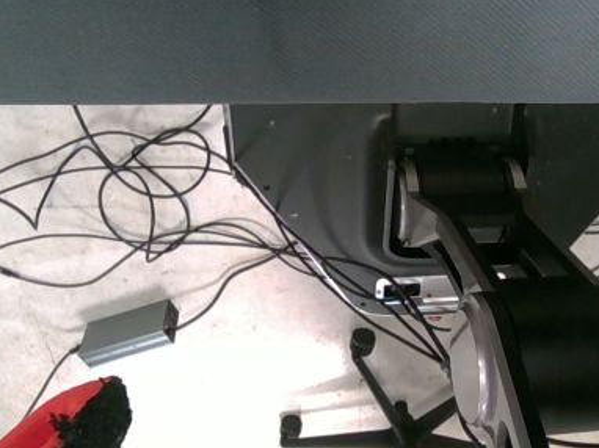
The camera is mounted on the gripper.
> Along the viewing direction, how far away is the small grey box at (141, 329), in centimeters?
About 131.9 centimeters
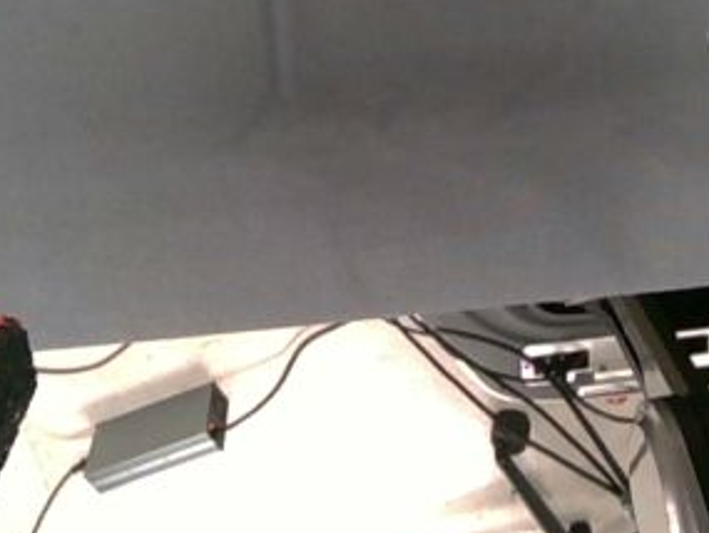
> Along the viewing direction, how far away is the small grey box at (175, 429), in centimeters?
About 139.7 centimeters
